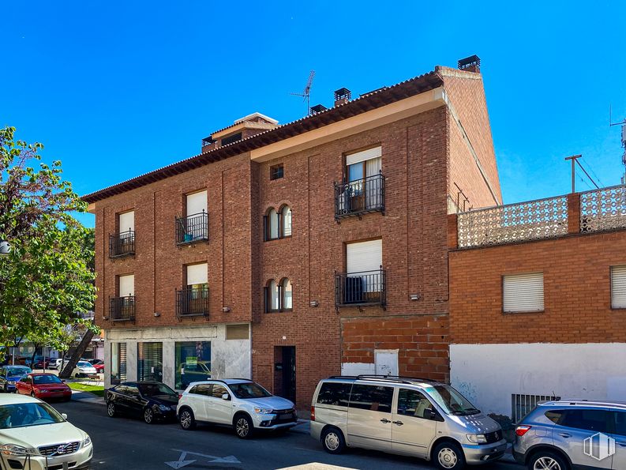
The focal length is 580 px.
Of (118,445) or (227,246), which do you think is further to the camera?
(227,246)

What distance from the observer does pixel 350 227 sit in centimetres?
1891

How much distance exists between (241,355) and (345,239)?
6.31 m

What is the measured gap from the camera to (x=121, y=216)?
2794cm

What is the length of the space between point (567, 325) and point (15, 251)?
48.0 ft

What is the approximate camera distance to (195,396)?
54.9 ft

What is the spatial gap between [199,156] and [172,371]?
29.5ft

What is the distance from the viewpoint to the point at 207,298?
2284 centimetres

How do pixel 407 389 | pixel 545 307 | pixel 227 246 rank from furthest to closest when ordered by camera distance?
pixel 227 246, pixel 545 307, pixel 407 389

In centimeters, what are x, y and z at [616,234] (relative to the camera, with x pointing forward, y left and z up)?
(1351, -710, 2)

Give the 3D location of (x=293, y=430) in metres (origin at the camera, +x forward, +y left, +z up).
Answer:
(16.36, 0.56, -5.52)

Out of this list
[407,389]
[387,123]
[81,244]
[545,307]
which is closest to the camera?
[407,389]

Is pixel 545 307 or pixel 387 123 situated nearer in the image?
pixel 545 307

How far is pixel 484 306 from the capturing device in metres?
15.5

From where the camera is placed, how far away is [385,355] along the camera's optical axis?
17.5 meters

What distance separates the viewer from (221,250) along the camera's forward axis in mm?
22469

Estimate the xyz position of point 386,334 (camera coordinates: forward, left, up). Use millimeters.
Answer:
(17531, -2227, -3018)

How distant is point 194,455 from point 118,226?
56.9ft

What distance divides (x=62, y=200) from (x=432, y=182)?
11.1m

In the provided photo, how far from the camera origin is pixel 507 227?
50.6 ft

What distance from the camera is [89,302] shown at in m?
17.4

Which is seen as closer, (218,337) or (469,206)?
(469,206)

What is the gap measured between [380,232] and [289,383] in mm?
6749
